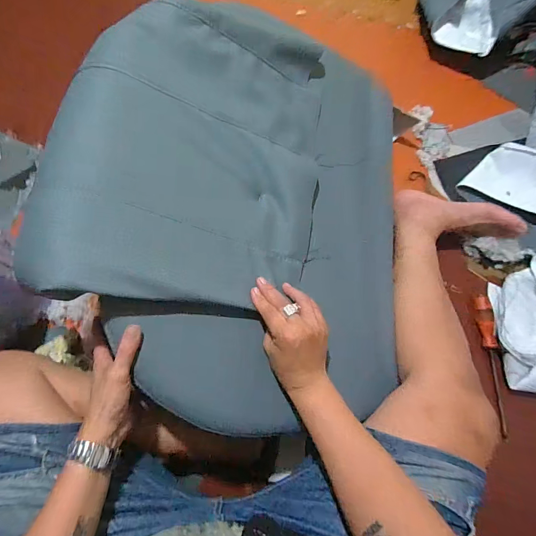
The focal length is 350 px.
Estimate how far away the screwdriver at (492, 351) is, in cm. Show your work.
Edges: (480, 295), (506, 439)
True span across the line of sight ≈ 28.3 cm
Span in the image = √((506 − 480)² + (439 − 295)²) = 146 px
Distance = focal length × true span ÷ span in the image = 350 × 28.3 ÷ 146 = 67.8 cm
